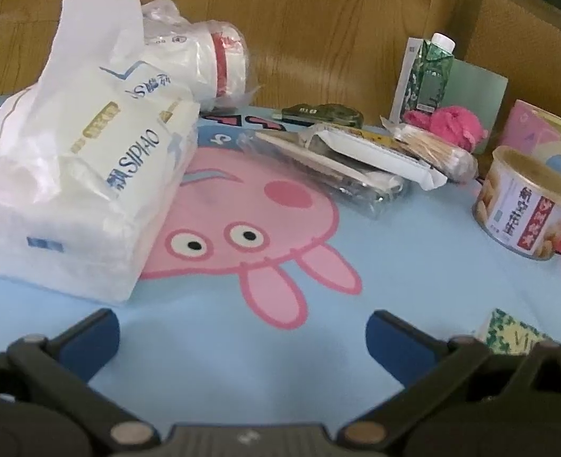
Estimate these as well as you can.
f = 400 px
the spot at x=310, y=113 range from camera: 0.376 m.
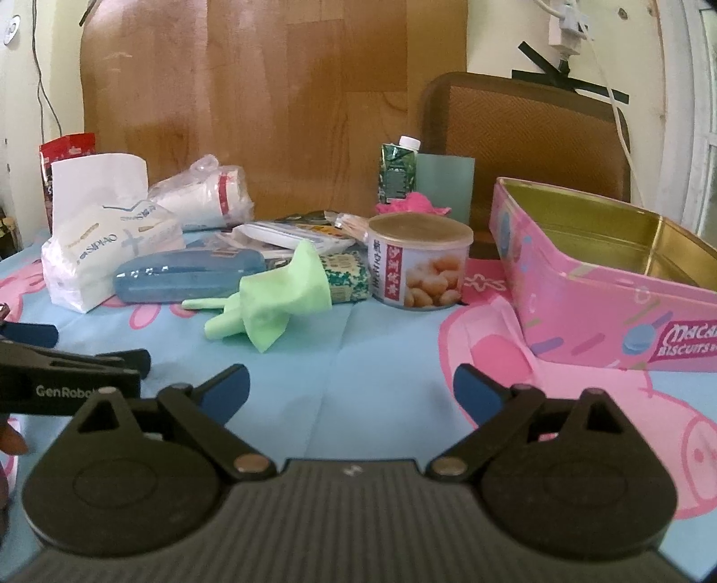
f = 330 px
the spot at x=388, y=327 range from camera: 0.222 m.
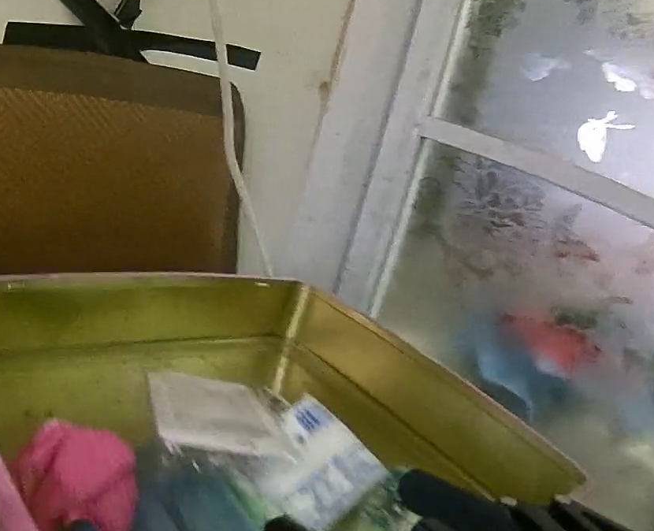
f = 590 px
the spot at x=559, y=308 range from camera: 0.486 m.
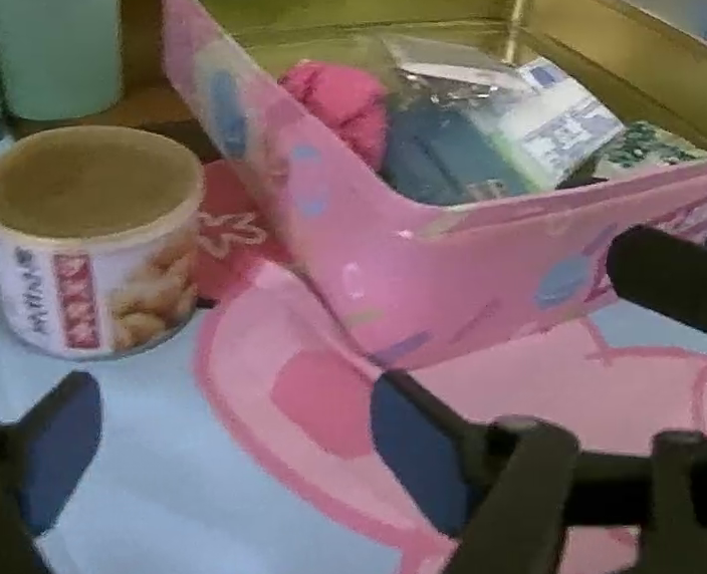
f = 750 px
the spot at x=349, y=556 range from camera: 0.206 m.
